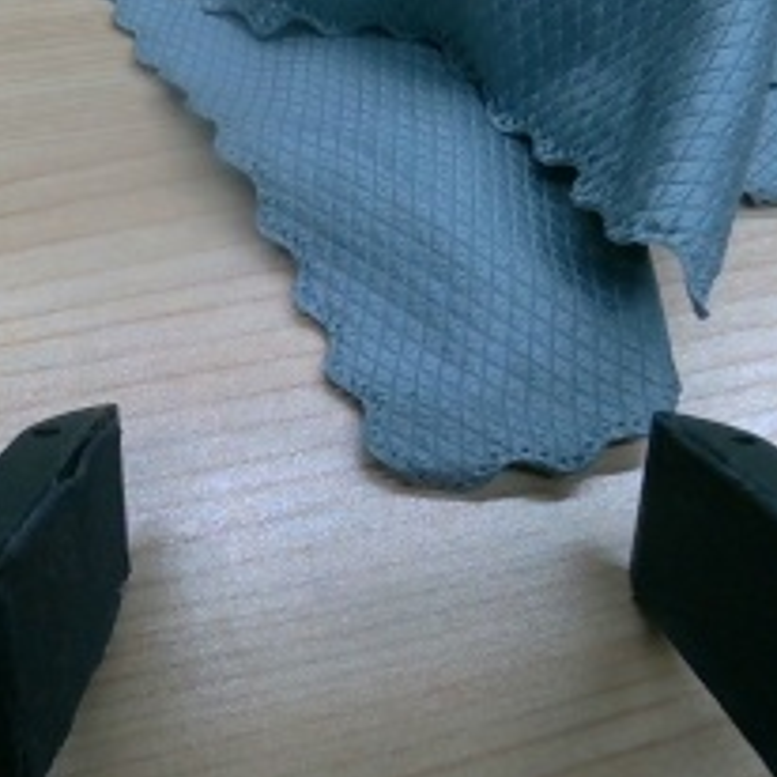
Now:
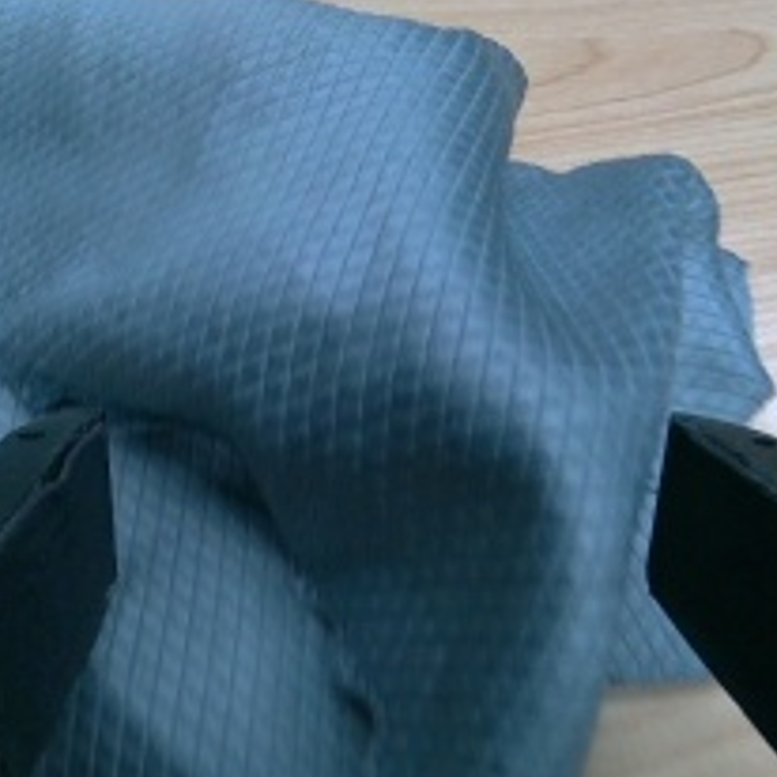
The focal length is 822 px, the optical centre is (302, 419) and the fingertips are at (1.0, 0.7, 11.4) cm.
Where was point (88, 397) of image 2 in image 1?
[316, 14]
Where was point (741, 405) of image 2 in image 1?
out of view
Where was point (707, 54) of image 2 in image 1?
out of view
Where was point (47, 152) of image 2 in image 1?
out of view
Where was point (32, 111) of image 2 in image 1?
out of view
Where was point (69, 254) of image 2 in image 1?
out of view
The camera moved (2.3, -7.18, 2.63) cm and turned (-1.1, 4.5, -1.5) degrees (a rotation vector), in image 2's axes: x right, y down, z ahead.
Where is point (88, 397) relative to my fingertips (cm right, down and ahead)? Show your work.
Match in image 1: (316, 14)
Lens distortion: small
Without the rotation = (316, 14) rotated by (1.1, -4.5, 1.5) degrees = (262, -7)
Parallax in y = -7 - 397 = -404 px
Pixels from centre = -7 - 419 = -426 px
Depth = (focal length × move down - pixels from centre × move ahead) / parallax = (822 × (-7.18) - (-426) × 2.63) / (-404) = (-5901.96 - (-1120.38)) / (-404) = -4781.58 / (-404) = 11.8 cm
Right of the camera = (x - centre x) × depth / focal length = (88 - 302) × 11.8 / 822 = -3.1 cm
Down from the camera = (y - centre y) × depth / focal length = (397 - 419) × 11.8 / 822 = -0.3 cm
Offset = (right, down, depth) - fingertips = (-3.1, -0.3, 11.8) - (1.0, 0.7, 11.4) = (-4.1, -1.0, 0.4) cm
Between the fingers? maybe
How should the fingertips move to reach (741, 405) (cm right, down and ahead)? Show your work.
Match in image 1: out of view, so can't triangulate
Depth ≈ 12.7 cm
Right of the camera = (x - centre x) × depth / focal length = (741 - 302) × 12.7 / 822 = 6.8 cm
Down from the camera = (y - centre y) × depth / focal length = (405 - 419) × 12.7 / 822 = -0.2 cm
Offset = (right, down, depth) - fingertips = (6.8, -0.2, 12.7) - (1.0, 0.7, 11.4) = (5.8, -0.9, 1.3) cm
Between the fingers? no
